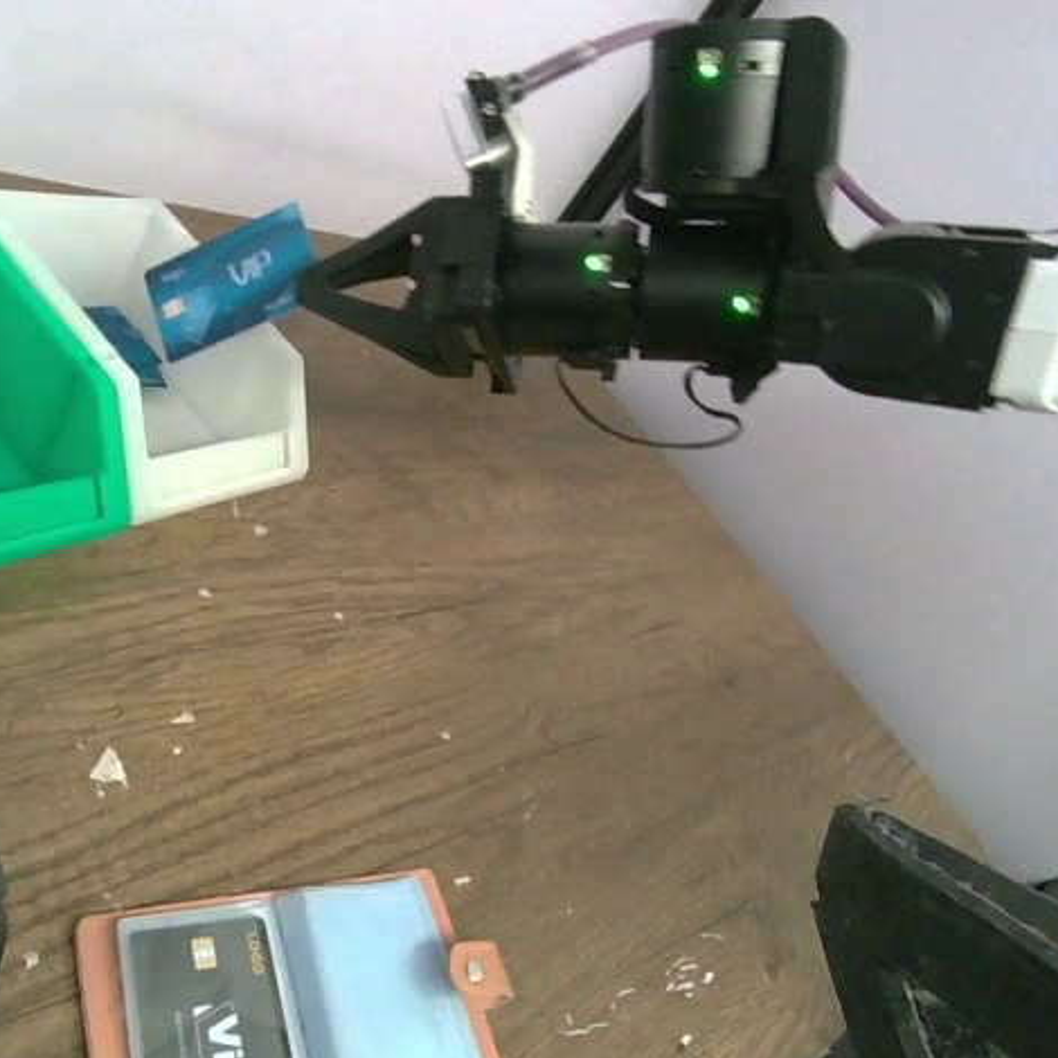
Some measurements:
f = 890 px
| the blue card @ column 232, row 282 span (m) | 0.079 |
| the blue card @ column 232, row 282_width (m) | 0.041 |
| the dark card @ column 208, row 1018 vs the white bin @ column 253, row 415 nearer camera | dark card |
